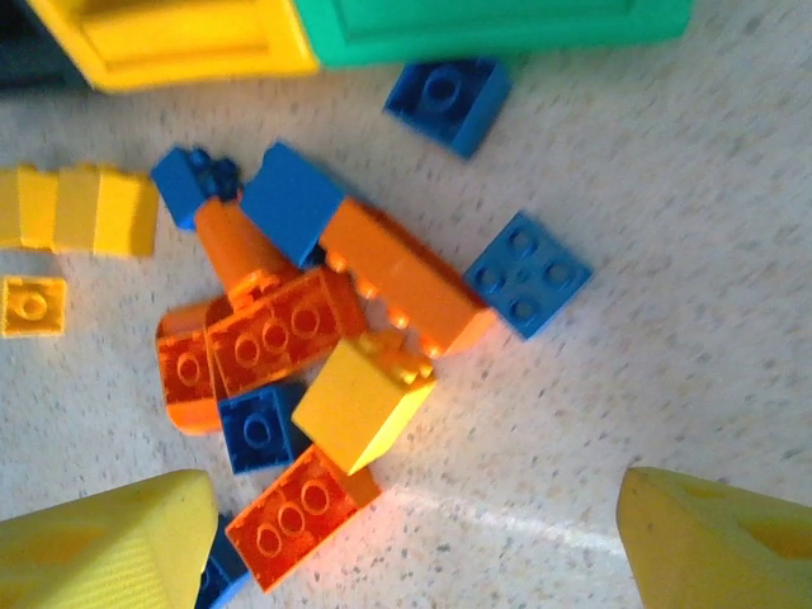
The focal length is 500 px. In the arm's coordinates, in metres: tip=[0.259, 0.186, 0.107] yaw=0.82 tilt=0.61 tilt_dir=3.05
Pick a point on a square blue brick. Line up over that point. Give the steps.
Square blue brick: pixel (525, 273)
Where the gripper would land: (519, 405)
Error right in the image ~ 0.007 m
Error up in the image ~ 0.047 m
Image right, in the arm's axes = (cos(yaw), sin(yaw)) = (cos(0.82), sin(0.82)) = (0.682, 0.731)
Image up, in the arm's axes = (-sin(yaw), cos(yaw)) = (-0.731, 0.682)
Move = error right * image right + error up * image up = 0.007 * (0.682, 0.731) + 0.047 * (-0.731, 0.682) = (-0.030, 0.037) m
Goal = tip + move = (0.259, 0.186) + (-0.030, 0.037) = (0.229, 0.223) m
Length of the move = sqrt((-0.030)**2 + 0.037**2) = 0.048 m
Already lined up (within 0.02 m)? 0.048 >= 0.02, so no
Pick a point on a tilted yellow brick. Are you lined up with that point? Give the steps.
Tilted yellow brick: pixel (364, 400)
Where the gripper would land: (519, 405)
Error right in the image ~ -0.048 m
Error up in the image ~ 0.004 m
Image right, in the arm's axes = (cos(yaw), sin(yaw)) = (cos(0.82), sin(0.82)) = (0.682, 0.731)
Image up, in the arm's axes = (-sin(yaw), cos(yaw)) = (-0.731, 0.682)
Move = error right * image right + error up * image up = -0.048 * (0.682, 0.731) + 0.004 * (-0.731, 0.682) = (-0.036, -0.032) m
Goal = tip + move = (0.259, 0.186) + (-0.036, -0.032) = (0.223, 0.154) m
Length of the move = sqrt((-0.036)**2 + (-0.032)**2) = 0.048 m
Lined up (within 0.02 m)? 0.048 >= 0.02, so no
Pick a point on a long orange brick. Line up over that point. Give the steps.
Long orange brick: pixel (273, 335)
Where the gripper would land: (519, 405)
Error right in the image ~ -0.097 m
Error up in the image ~ 0.026 m
Image right, in the arm's axes = (cos(yaw), sin(yaw)) = (cos(0.82), sin(0.82)) = (0.682, 0.731)
Image up, in the arm's axes = (-sin(yaw), cos(yaw)) = (-0.731, 0.682)
Move = error right * image right + error up * image up = -0.097 * (0.682, 0.731) + 0.026 * (-0.731, 0.682) = (-0.085, -0.053) m
Goal = tip + move = (0.259, 0.186) + (-0.085, -0.053) = (0.174, 0.133) m
Length of the move = sqrt((-0.085)**2 + (-0.053)**2) = 0.100 m
Already lined up (within 0.02 m)? 0.100 >= 0.02, so no
